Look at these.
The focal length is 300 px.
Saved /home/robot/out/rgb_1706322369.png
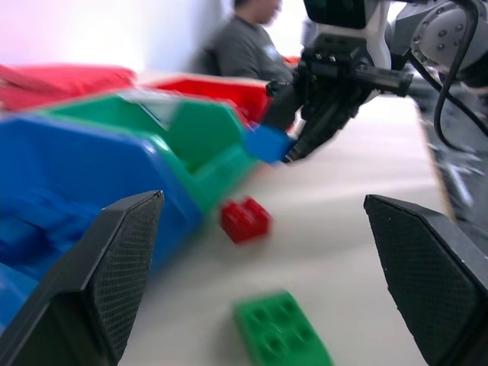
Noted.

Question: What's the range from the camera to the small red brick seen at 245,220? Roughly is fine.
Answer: About 0.22 m.

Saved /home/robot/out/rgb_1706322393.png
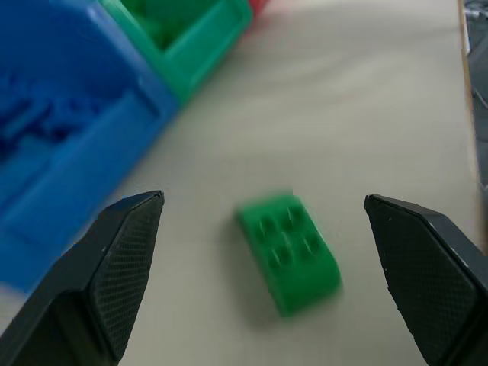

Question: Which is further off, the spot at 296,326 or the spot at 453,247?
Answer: The spot at 296,326.

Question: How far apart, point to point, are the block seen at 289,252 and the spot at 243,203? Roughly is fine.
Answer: About 0.04 m.

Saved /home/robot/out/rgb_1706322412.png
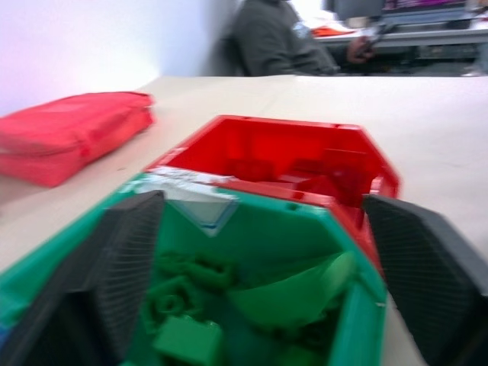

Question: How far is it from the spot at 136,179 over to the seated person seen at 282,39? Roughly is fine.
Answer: About 0.85 m.

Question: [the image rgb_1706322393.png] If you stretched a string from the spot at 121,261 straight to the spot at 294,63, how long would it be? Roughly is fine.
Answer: About 0.23 m.

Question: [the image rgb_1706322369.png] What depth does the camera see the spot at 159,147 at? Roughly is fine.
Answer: About 0.20 m.

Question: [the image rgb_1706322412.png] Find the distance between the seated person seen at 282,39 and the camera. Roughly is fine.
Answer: About 0.91 m.

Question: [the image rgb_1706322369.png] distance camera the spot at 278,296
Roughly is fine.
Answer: About 0.16 m.

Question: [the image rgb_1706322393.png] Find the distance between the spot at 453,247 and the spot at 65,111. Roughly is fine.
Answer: About 0.21 m.

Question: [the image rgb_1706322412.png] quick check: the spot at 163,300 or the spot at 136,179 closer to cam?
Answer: The spot at 163,300.

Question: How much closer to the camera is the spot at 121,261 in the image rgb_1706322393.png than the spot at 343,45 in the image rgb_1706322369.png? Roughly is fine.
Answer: 0.13 m.

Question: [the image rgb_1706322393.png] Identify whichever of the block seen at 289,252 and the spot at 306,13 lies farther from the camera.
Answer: The spot at 306,13.

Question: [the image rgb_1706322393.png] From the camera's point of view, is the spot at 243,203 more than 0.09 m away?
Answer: Yes.

